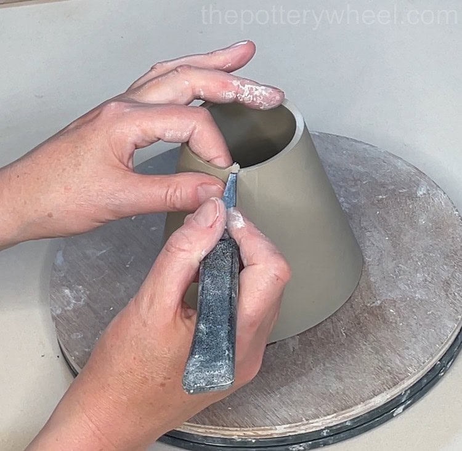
Distance of the clay mug located at (286, 209) from the lens (mm)? Return JSON.
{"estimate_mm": 651}
Quick check: width of the clay mug located at (286, 209) (mm)? Return JSON.
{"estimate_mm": 140}
